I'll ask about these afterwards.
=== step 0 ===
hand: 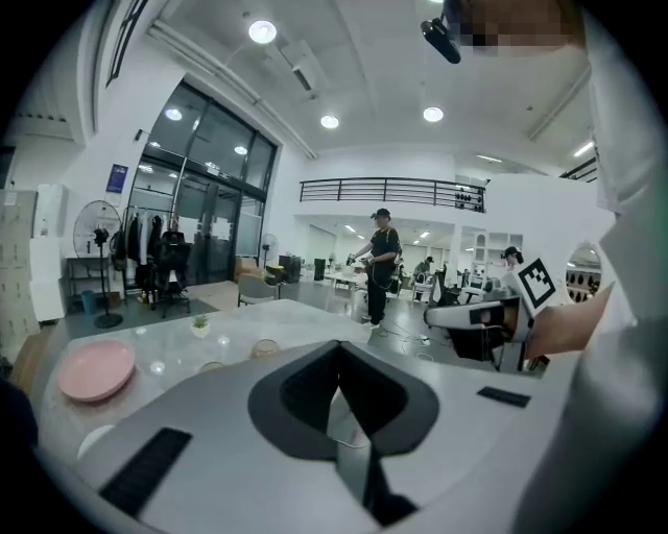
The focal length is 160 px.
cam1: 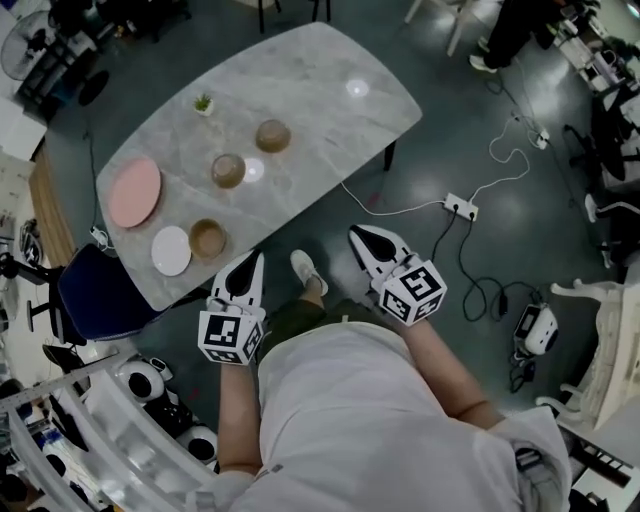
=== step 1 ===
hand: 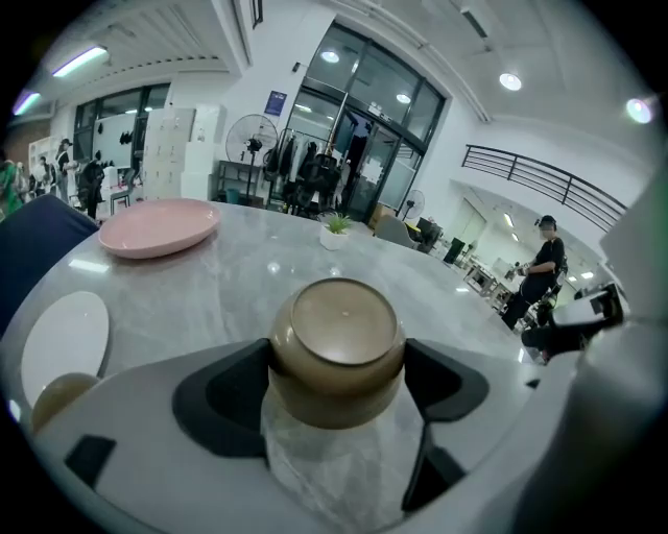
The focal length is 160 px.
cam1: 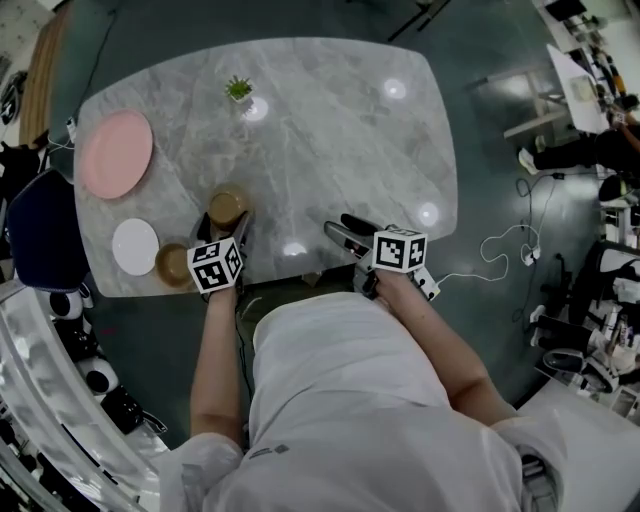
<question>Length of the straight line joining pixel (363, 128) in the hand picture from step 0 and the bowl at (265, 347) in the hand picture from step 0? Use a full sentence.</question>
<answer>The actual distance between pixel (363, 128) in the hand picture from step 0 and the bowl at (265, 347) in the hand picture from step 0 is close to 568 cm.</answer>
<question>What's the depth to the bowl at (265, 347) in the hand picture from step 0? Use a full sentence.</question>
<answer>Looking through the camera, the bowl at (265, 347) in the hand picture from step 0 is about 45 cm away.</answer>
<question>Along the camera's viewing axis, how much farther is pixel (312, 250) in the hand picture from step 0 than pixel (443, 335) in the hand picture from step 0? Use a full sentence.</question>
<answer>Pixel (312, 250) in the hand picture from step 0 is more remote from the camera than pixel (443, 335) in the hand picture from step 0 by 450 cm.</answer>
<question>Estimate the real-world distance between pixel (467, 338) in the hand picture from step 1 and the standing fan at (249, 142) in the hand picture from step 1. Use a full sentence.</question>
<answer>The segment joining pixel (467, 338) in the hand picture from step 1 and the standing fan at (249, 142) in the hand picture from step 1 has a length of 256 cm.</answer>
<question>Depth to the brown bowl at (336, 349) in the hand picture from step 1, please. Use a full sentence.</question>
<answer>The distance from the camera to the brown bowl at (336, 349) in the hand picture from step 1 is 9 cm.</answer>
